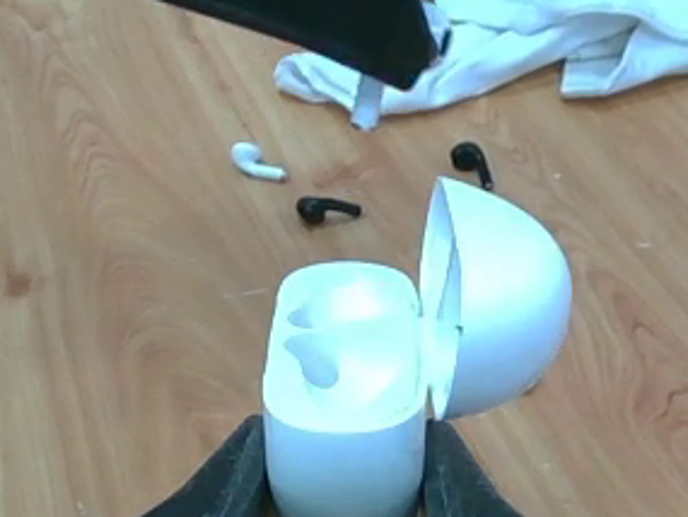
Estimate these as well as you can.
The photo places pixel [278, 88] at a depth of 555 millimetres.
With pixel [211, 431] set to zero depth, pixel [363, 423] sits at -273 millimetres.
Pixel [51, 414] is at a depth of 385 millimetres.
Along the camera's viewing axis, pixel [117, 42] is 587 millimetres out.
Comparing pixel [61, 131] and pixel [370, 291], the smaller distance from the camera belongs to pixel [370, 291].
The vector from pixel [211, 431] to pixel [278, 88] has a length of 243 millimetres.
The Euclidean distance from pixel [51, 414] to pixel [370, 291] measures 295 millimetres.
